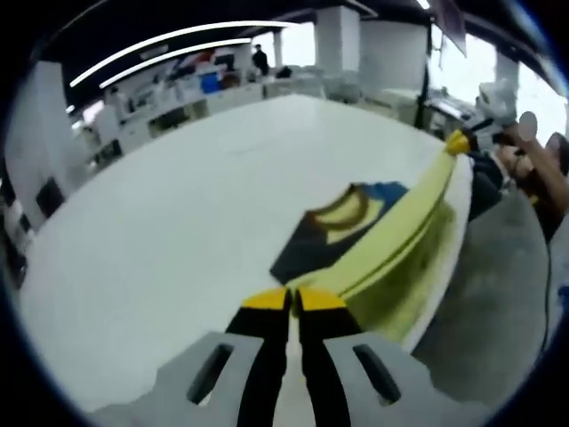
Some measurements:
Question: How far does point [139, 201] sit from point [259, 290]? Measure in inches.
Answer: 16.3 inches

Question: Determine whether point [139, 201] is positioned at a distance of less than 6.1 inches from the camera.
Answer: No

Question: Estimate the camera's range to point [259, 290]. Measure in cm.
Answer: 23.2 centimetres

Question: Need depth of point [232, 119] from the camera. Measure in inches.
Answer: 31.0 inches

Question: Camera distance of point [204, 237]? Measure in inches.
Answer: 11.8 inches

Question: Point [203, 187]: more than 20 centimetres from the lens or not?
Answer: Yes

